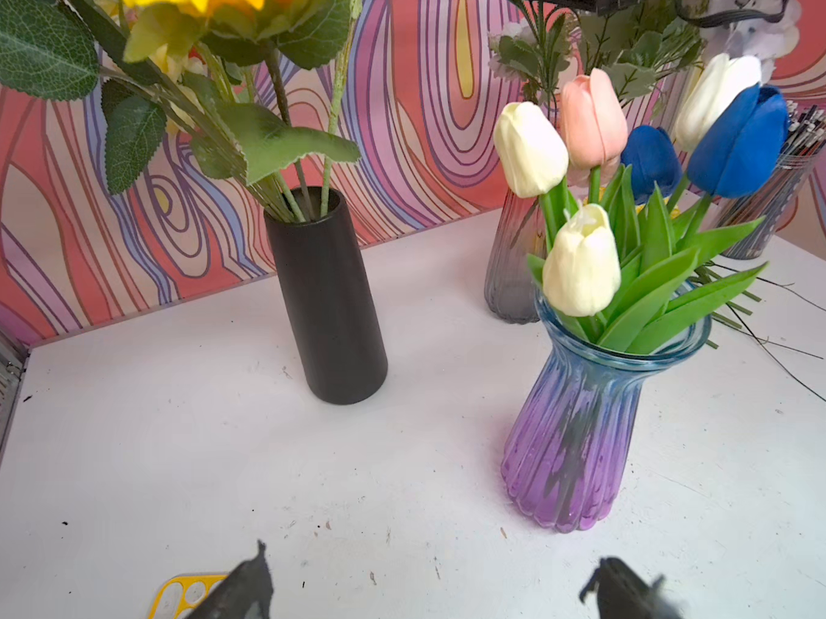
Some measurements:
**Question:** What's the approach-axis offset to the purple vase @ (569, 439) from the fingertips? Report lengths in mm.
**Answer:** 176 mm along the approach axis.

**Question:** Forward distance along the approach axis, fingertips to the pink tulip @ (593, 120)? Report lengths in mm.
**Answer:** The pink tulip @ (593, 120) is 179 mm ahead.

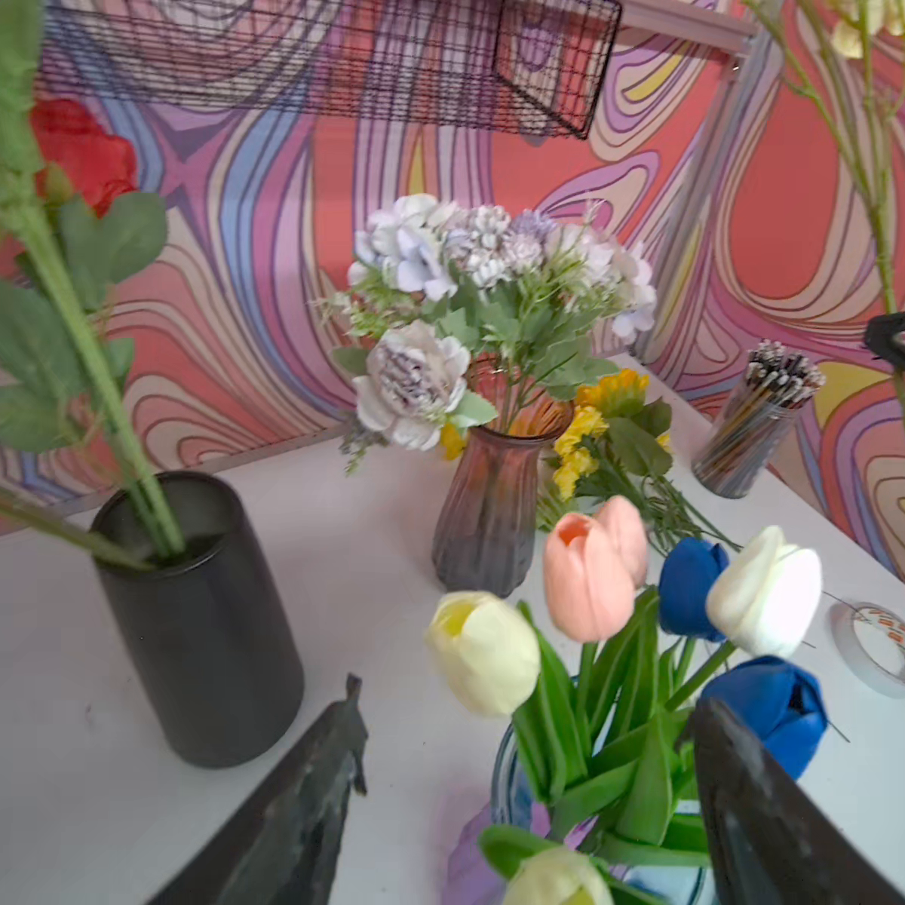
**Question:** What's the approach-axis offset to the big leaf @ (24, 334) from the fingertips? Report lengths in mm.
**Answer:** 181 mm along the approach axis.

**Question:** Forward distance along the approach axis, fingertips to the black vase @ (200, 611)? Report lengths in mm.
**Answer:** The black vase @ (200, 611) is 143 mm ahead.

